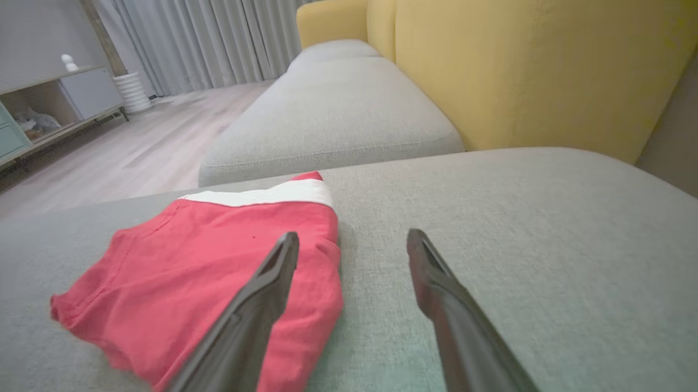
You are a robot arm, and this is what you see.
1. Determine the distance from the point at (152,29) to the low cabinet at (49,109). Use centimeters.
Around 158.1 cm.
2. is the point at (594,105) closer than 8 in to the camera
No.
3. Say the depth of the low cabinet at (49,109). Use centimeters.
Around 189.6 cm.
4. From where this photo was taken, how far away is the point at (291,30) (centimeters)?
Around 294.9 cm.
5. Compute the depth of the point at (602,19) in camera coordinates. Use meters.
Around 0.356 m.
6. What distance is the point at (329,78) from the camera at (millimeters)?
Around 898 mm.
